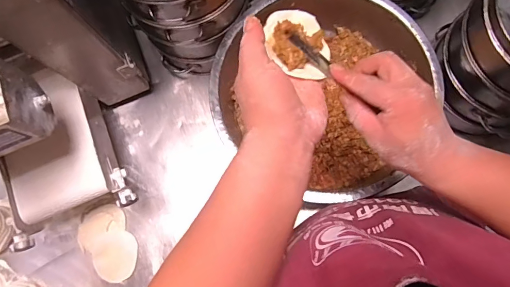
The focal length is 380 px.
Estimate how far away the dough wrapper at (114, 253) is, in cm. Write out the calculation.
Edges: (115, 230), (115, 284)
Real size ≈ 8.9 cm
Size in pixels = 284 - 230 = 54 px
Distance from the camera = focal length × real size / size in pixels = 380 × 8.9 / 54 = 62.6 cm
